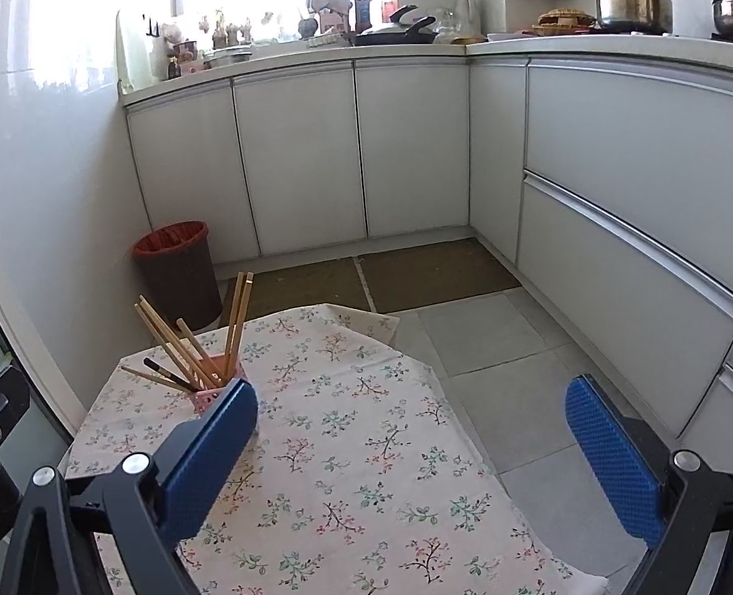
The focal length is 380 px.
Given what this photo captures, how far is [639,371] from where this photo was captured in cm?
64.0

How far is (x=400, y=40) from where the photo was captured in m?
1.148

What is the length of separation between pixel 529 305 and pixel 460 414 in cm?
48.5

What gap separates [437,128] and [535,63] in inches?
19.61

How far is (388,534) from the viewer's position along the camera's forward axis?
0.369 metres

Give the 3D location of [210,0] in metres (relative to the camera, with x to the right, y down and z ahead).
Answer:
(-0.803, -1.384, 1.316)

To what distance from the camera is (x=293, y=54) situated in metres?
1.022

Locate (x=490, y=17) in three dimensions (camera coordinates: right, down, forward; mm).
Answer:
(520, -1257, 1323)

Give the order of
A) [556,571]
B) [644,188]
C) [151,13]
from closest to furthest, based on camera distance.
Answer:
[556,571] < [644,188] < [151,13]

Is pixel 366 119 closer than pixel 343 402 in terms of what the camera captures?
No

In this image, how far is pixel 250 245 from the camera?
1.367 m

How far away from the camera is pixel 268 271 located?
1.458 metres

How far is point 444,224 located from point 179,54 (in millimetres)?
1434

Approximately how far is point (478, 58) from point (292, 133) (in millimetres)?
666

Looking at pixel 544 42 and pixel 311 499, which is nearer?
pixel 311 499

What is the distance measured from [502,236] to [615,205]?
0.573 metres

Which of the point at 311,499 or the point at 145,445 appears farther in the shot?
the point at 145,445

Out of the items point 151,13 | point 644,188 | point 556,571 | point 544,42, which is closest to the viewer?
point 556,571

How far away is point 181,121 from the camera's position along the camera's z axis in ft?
3.539

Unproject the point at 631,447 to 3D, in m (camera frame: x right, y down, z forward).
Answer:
(0.062, 0.038, 0.072)

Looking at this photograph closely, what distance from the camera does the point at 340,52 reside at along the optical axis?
1.041 meters

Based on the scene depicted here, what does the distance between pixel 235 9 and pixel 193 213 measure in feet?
3.442

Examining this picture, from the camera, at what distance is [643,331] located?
61.9 centimetres
